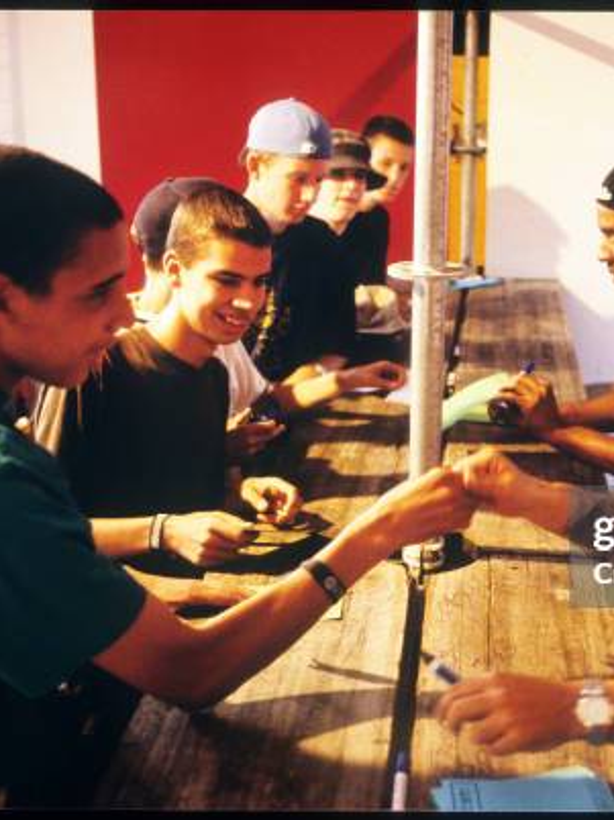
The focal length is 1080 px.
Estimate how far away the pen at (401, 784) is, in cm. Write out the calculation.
Edge pixels: (402, 751), (397, 811)
Real size parallel to the image plane ≈ 7.6 cm
Size in the image = √((402 − 397)² + (811 − 751)²) = 60 px
Depth = focal length × real size / size in the image = 1080 × 7.6 / 60 = 136.8 cm
